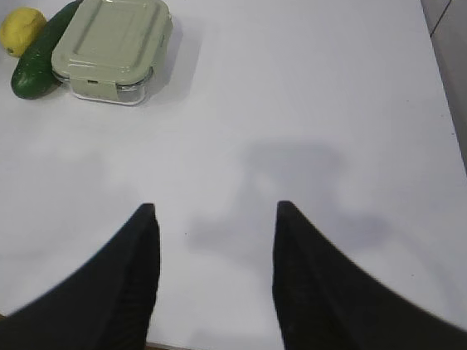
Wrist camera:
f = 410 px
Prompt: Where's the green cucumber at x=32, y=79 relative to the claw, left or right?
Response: The green cucumber at x=32, y=79? left.

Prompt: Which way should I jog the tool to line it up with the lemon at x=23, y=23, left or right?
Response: Left, I think.

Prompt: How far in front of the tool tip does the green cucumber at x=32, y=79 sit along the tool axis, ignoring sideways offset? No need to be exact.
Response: 0.33 m from the fingertips.

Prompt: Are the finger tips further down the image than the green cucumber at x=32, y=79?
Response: Yep.

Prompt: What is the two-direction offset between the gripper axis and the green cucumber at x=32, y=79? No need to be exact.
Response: The gripper should go 0.19 m left and 0.04 m down.

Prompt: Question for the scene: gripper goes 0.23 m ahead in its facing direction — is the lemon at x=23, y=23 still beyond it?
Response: Yep

